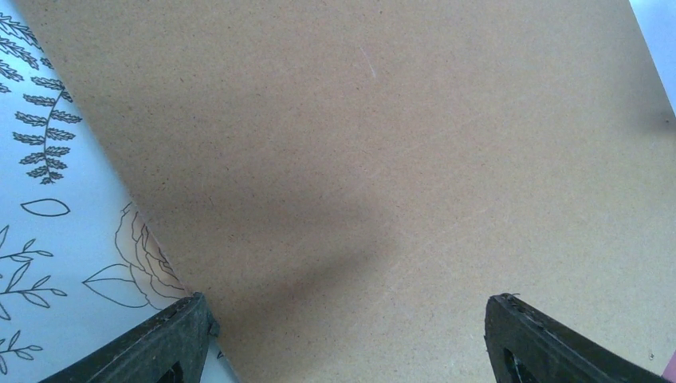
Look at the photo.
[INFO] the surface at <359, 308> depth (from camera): 11.7 cm
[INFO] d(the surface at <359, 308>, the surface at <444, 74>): 10.2 cm
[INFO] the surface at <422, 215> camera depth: 13.4 cm
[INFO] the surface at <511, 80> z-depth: 16.8 cm
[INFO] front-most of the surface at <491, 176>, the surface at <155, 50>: The surface at <155, 50>
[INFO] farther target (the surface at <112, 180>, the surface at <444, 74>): The surface at <444, 74>
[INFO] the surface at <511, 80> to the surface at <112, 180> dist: 17.2 cm
